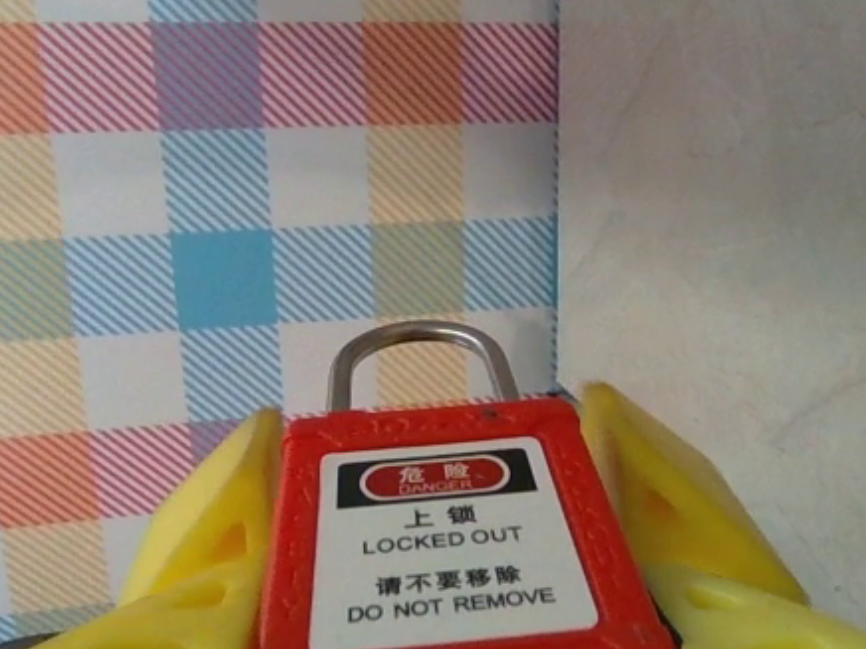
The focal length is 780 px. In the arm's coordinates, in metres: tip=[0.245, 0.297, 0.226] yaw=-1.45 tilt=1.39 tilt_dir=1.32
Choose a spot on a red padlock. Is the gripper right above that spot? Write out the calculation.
Red padlock: pixel (473, 596)
Where the gripper would land: (734, 575)
Offset right in the image ~ 0.017 m (measured in the arm's xy plane; from this camera angle, the point appears left of the landing spot)
Offset up in the image ~ 0.009 m (measured in the arm's xy plane; from this camera angle, the point appears below the landing spot)
Image right, in the arm's axes = (cos(yaw), sin(yaw)) = (cos(-1.45), sin(-1.45)) = (0.121, -0.993)
Image up, in the arm's axes = (-sin(yaw), cos(yaw)) = (0.993, 0.121)
Move = offset right * image right + offset up * image up = 0.017 * (0.121, -0.993) + 0.009 * (0.993, 0.121) = (0.011, -0.016) m
New position = tip + move = (0.245, 0.297) + (0.011, -0.016) = (0.256, 0.281) m
Length of the move = sqrt(0.011**2 + (-0.016)**2) = 0.019 m
Lined up (within 0.02 m)? 0.019 < 0.02, so yes
